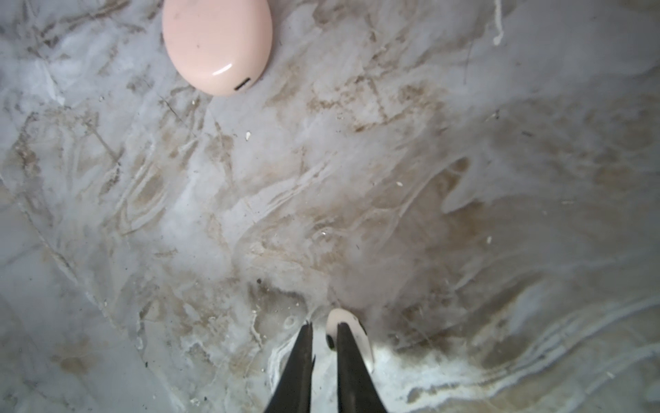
Q: farther from camera: pixel (x=416, y=184) or pixel (x=77, y=362)? Use a full sentence.
A: Of the pair pixel (x=416, y=184) and pixel (x=77, y=362), the one farther out is pixel (x=77, y=362).
Q: Along the viewing direction, how far away is pixel (x=139, y=110), in meters? Tell me briefly.
A: The camera's distance to pixel (x=139, y=110) comes out to 0.133m.
Q: Need the closer of pixel (x=523, y=124) and pixel (x=249, y=372) to the camera. Use a full sentence.
A: Checking pixel (x=523, y=124) against pixel (x=249, y=372), the one with less depth is pixel (x=523, y=124).
Q: Find the distance between pixel (x=437, y=334) and the camera. Measure in meters. Tell me briefly.
A: The camera sees pixel (x=437, y=334) at a depth of 0.102m.
Q: Distance, pixel (x=523, y=124) to pixel (x=249, y=372), in meters? Tell me briefly.
A: The straight-line distance between pixel (x=523, y=124) and pixel (x=249, y=372) is 0.172m.
